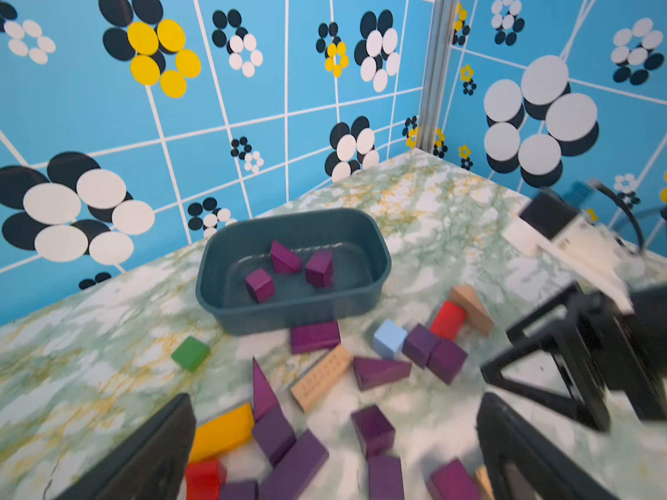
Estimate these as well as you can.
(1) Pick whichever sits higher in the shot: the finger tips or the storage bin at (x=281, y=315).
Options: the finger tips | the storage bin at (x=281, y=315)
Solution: the storage bin at (x=281, y=315)
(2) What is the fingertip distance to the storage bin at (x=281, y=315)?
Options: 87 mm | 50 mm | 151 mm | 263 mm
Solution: 263 mm
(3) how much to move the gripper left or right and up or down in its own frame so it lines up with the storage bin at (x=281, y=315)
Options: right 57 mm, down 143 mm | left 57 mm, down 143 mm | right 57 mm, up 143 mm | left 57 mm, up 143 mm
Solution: left 57 mm, down 143 mm
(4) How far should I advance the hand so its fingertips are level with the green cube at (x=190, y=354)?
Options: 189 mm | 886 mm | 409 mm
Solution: 189 mm
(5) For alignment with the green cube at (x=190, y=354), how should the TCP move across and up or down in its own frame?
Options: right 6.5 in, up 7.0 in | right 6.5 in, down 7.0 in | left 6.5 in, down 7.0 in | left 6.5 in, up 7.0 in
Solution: left 6.5 in, down 7.0 in
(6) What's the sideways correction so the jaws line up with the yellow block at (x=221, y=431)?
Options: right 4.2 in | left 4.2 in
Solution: left 4.2 in
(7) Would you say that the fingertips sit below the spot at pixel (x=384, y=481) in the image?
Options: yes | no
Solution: no
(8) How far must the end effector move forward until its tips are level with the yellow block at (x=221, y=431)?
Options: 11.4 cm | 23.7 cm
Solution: 11.4 cm
